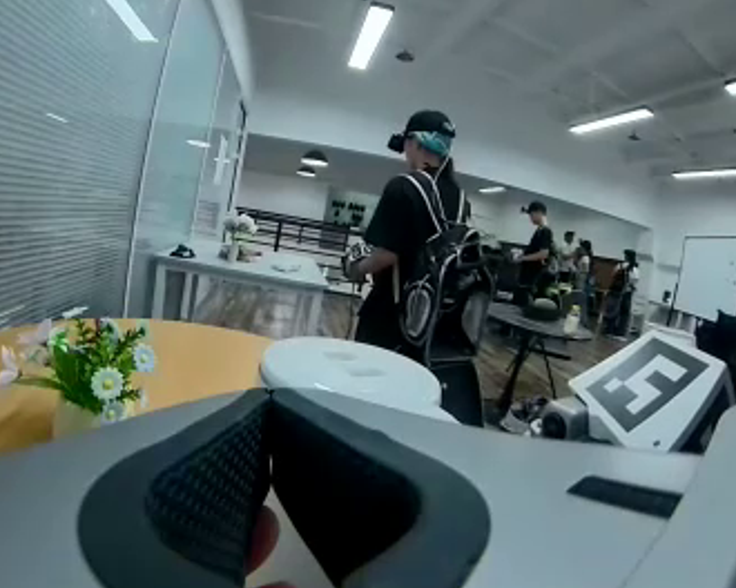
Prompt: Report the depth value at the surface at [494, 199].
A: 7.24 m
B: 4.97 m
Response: B: 4.97 m

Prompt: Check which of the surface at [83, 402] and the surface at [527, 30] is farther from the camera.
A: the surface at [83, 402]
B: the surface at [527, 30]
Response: B: the surface at [527, 30]

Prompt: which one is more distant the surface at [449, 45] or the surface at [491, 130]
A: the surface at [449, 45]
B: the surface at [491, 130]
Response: B: the surface at [491, 130]

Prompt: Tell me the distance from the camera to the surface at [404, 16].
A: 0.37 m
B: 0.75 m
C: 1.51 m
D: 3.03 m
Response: D: 3.03 m

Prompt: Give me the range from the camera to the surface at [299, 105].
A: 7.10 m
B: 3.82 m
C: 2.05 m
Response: B: 3.82 m

